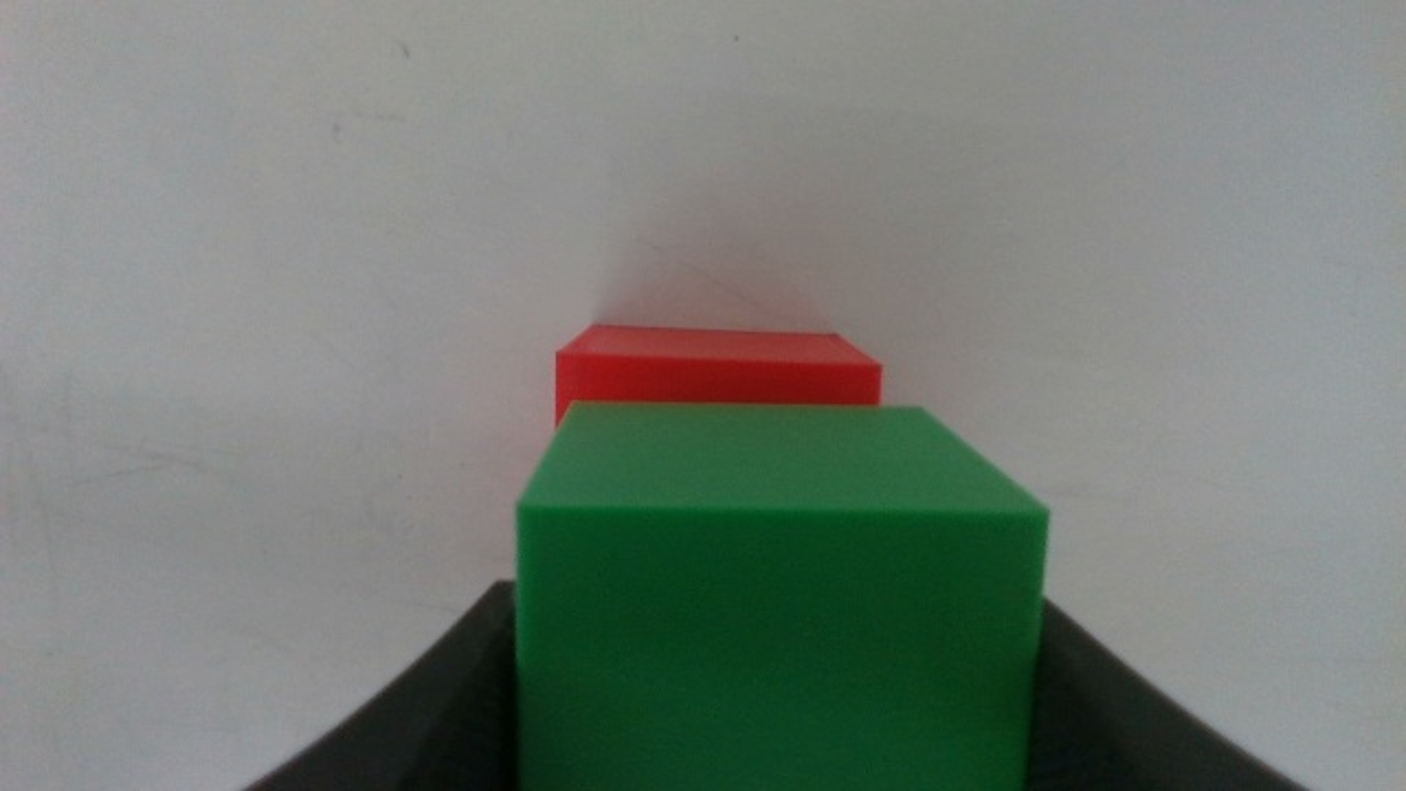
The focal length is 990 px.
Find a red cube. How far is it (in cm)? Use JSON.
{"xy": [627, 363], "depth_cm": 17.2}
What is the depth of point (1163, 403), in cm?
20.2
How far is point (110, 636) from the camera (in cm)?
20.5
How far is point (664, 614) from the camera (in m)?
0.107
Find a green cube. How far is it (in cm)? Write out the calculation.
Position in the image: (783, 552)
Edge pixels: (519, 596), (1040, 596)
Size in pixels = 1040 - 519 = 521 px
True size ≈ 5.5 cm
Depth = focal length · true size / size in pixels = 990 · 5.5 / 521 = 10.5 cm
